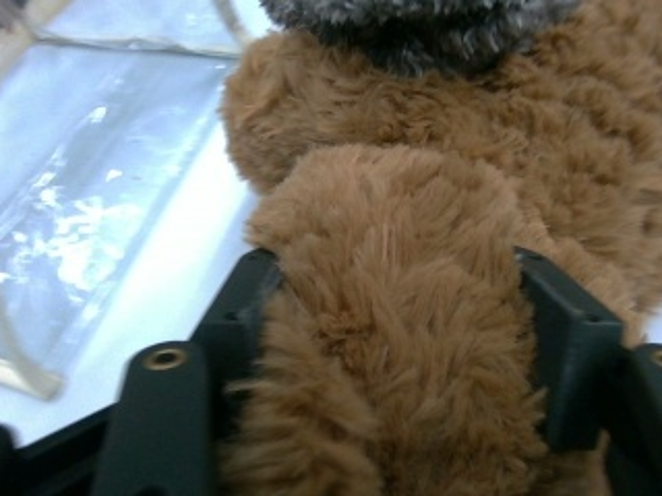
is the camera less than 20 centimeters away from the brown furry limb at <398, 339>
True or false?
true

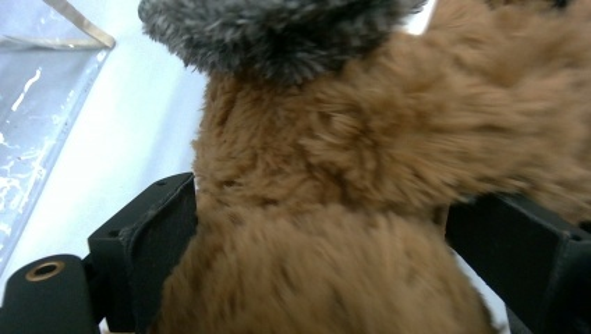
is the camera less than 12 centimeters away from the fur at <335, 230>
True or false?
true

